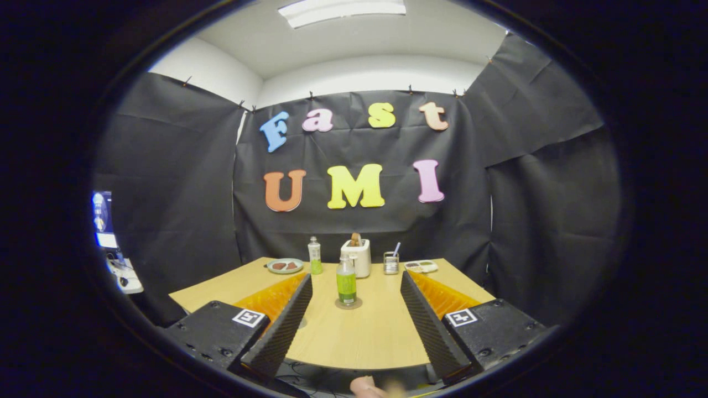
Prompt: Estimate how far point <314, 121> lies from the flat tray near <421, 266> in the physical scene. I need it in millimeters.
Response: Around 1243 millimeters, point to point.

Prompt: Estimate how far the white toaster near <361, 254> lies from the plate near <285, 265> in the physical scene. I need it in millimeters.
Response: Around 431 millimeters, point to point.

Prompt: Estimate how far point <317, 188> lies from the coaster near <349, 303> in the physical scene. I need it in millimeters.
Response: Around 784 millimeters, point to point.

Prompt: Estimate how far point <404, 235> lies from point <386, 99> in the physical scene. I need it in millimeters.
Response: Around 1116 millimeters, point to point.

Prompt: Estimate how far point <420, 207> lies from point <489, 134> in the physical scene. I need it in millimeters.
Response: Around 770 millimeters, point to point.

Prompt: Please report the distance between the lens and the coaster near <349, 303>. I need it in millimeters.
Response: Maybe 498 millimeters.

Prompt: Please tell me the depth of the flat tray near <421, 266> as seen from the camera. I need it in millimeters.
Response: Its depth is about 785 millimeters.

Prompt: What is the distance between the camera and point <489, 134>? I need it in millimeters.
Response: It's about 860 millimeters away.

